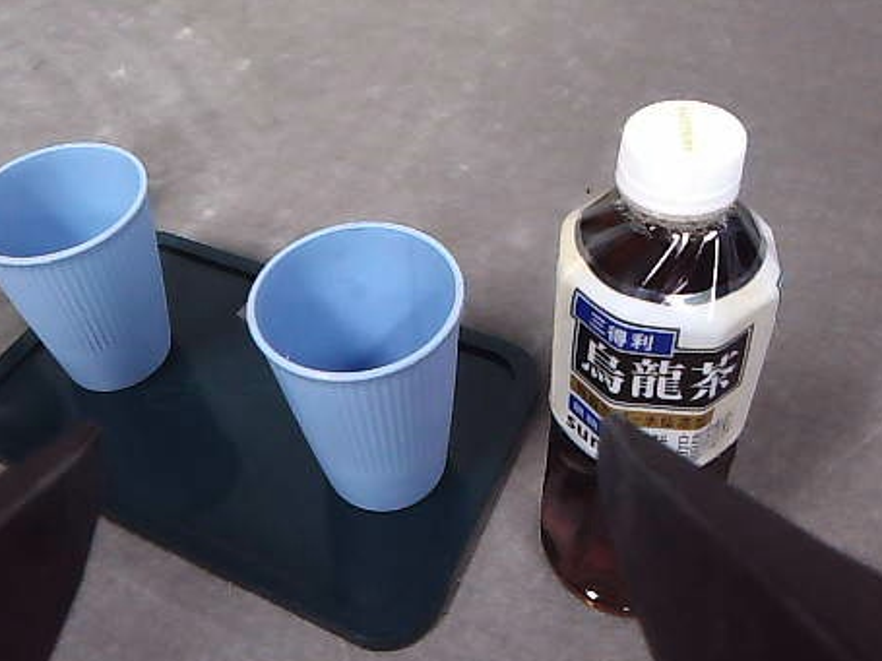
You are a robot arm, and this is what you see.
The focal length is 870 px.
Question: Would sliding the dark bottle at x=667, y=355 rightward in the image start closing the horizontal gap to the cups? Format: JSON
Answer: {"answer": "no"}

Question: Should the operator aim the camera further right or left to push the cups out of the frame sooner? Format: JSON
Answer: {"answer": "right"}

